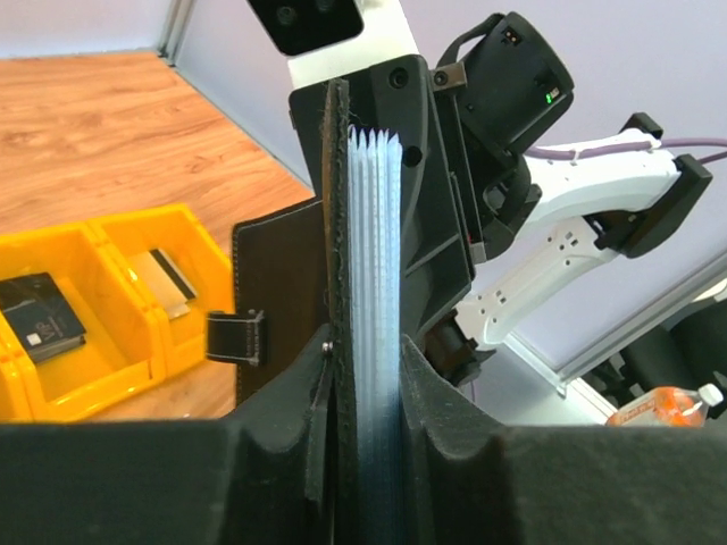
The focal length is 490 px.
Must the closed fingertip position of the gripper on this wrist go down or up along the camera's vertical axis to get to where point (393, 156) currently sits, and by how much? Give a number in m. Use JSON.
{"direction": "up", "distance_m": 0.045}

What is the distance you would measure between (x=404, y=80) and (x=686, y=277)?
2.568ft

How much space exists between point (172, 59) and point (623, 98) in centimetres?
84.3

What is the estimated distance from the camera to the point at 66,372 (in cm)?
47.5

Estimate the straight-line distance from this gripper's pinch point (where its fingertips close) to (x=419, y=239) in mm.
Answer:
65

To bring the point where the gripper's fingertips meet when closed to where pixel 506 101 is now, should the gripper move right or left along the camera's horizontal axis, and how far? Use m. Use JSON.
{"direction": "right", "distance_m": 0.078}

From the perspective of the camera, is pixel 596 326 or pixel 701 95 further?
pixel 596 326

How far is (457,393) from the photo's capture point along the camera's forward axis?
0.093m

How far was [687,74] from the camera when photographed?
672mm

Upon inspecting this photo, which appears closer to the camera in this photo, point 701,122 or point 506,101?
point 506,101

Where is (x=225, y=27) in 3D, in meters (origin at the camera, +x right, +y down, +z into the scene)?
(-0.263, -0.466, 0.938)

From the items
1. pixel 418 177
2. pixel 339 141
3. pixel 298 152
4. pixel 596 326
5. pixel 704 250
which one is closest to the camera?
pixel 339 141

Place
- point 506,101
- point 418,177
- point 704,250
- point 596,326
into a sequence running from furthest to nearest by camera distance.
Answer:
point 596,326
point 704,250
point 506,101
point 418,177

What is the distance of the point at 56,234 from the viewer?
0.487m

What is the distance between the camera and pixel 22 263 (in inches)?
18.98

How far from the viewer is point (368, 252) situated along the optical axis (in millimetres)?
103

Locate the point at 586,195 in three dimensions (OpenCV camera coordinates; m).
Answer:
(0.184, -0.063, 0.400)

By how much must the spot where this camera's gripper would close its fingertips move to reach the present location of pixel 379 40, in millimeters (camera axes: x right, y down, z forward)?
(5, -120, 62)

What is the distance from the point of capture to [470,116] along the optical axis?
0.276 m

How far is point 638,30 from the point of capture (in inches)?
26.58

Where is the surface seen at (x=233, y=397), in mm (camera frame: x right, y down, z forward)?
(-147, 142, 555)

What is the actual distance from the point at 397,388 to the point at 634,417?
907mm

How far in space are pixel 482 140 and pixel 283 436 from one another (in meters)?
0.247

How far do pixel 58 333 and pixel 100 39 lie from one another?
0.610 m

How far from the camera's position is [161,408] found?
504 mm

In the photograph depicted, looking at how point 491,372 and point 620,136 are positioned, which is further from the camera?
point 491,372
